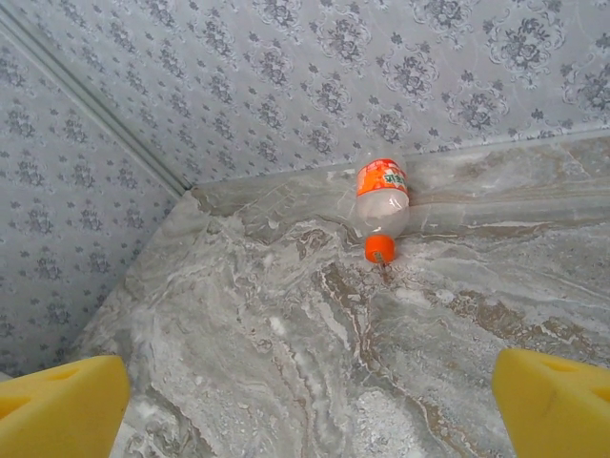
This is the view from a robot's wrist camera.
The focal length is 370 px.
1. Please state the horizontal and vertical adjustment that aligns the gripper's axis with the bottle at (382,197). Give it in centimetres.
Shift 8.2cm to the right and 6.8cm down.
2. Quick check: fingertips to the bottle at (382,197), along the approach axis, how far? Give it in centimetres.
Approximately 30.5cm.
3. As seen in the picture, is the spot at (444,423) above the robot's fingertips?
No.
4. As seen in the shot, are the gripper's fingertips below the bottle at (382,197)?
Yes.
